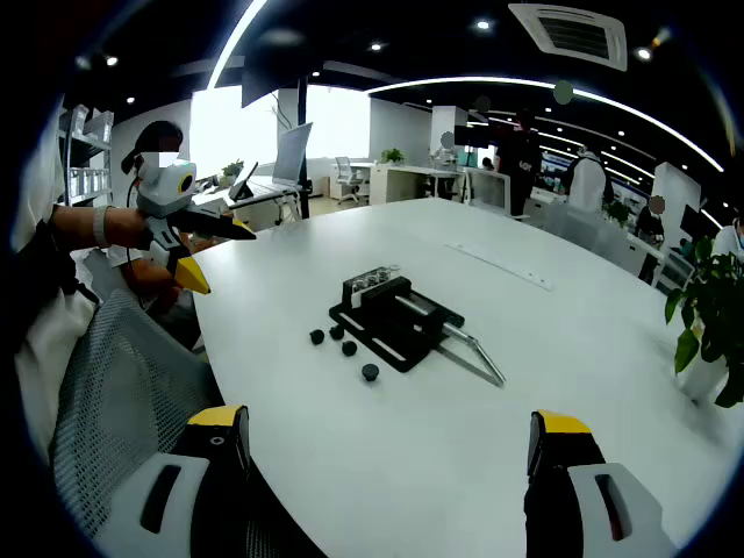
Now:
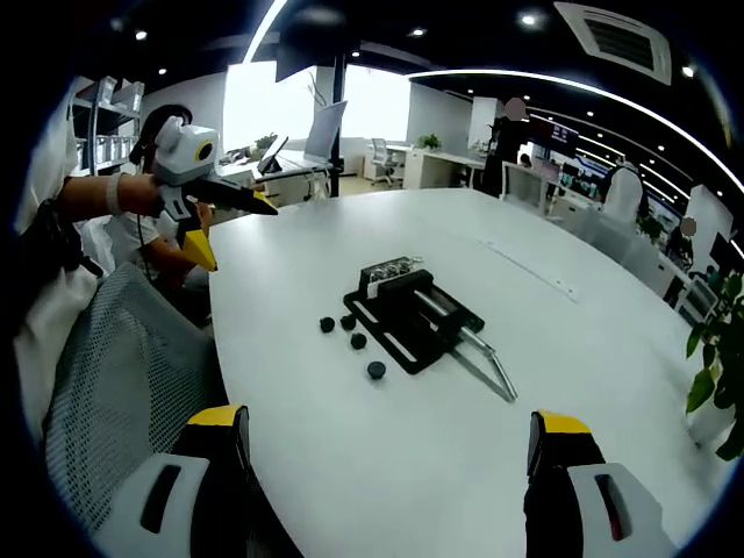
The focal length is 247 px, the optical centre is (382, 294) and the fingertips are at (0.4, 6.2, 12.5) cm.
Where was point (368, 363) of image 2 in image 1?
[361, 366]
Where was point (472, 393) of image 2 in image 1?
[462, 383]
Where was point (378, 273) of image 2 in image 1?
[359, 284]
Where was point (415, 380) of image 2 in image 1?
[407, 377]
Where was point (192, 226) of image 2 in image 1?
[182, 253]
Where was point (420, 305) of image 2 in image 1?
[402, 309]
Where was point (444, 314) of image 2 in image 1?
[426, 314]
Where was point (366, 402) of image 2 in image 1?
[361, 404]
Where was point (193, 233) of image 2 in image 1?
[184, 259]
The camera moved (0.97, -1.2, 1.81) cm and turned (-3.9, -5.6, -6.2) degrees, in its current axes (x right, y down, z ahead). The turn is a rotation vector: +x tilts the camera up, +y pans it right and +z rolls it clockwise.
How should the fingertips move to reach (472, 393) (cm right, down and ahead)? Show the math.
In image 1: (462, 383)
Lens distortion: too large to triangulate
Estimated depth ≈ 23.6 cm
Right of the camera ≈ 9.6 cm
Down from the camera ≈ 10.6 cm
From the fingertips = (right, down, depth) − fingertips = (9.6, 10.6, 23.6) − (0.4, 6.2, 12.5) = (9.2, 4.4, 11.1) cm
Between the fingers? no
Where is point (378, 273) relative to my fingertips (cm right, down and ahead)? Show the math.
In image 1: (359, 284)
Lens distortion: small
With the camera's turn undone = (359, 284) rotated by (3.9, 5.6, 6.2) degrees = (385, 266)
Shift in x = 385 − 378 = 7 px, too small to triangulate
Estimated depth ≈ 31.1 cm
Right of the camera = (x − centre x) × depth ÷ focal length = (378 − 382) × 31.1 ÷ 247 = -0.5 cm
Down from the camera = (y − centre y) × depth ÷ focal length = (273 − 294) × 31.1 ÷ 247 = -2.6 cm
From the fingertips = (right, down, depth) − fingertips = (-0.5, -2.6, 31.1) − (0.4, 6.2, 12.5) = (-0.9, -8.8, 18.6) cm
Between the fingers? no
